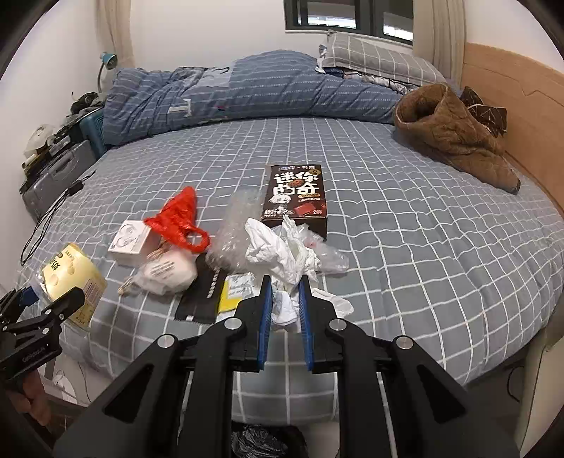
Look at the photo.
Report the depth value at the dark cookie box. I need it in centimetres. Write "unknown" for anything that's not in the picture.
That's 31.9 cm.

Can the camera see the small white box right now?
yes

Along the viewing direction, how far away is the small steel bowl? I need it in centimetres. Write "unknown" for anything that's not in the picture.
unknown

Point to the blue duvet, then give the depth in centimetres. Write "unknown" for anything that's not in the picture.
<246, 92>, 73.9 cm

